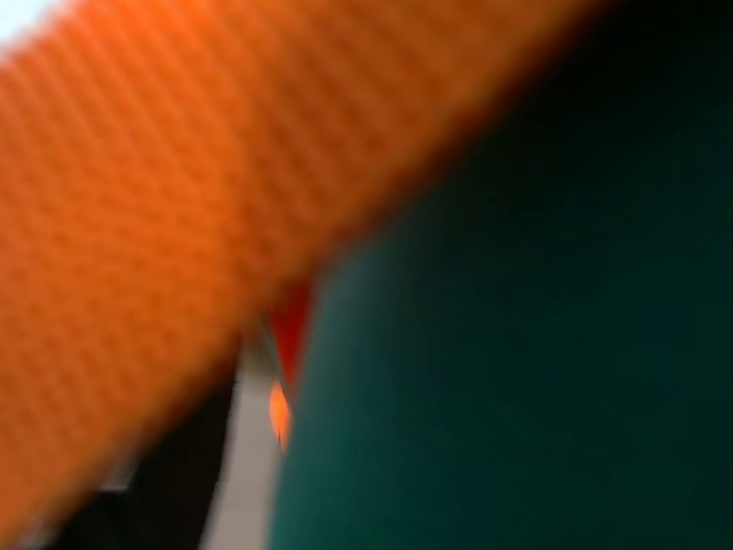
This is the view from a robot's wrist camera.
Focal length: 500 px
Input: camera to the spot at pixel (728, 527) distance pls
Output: 0.045 meters
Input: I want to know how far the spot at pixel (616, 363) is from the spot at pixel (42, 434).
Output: 0.068 meters
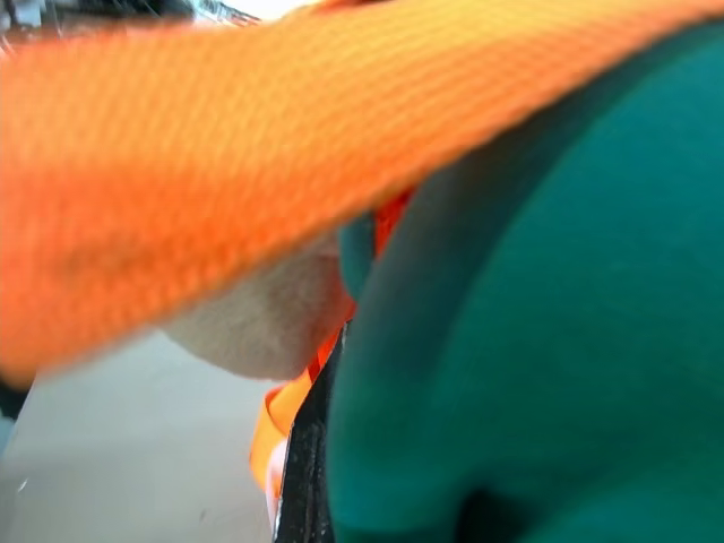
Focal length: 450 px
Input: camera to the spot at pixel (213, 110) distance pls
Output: 0.047 meters
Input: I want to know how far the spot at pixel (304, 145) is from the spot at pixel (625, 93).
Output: 0.033 meters
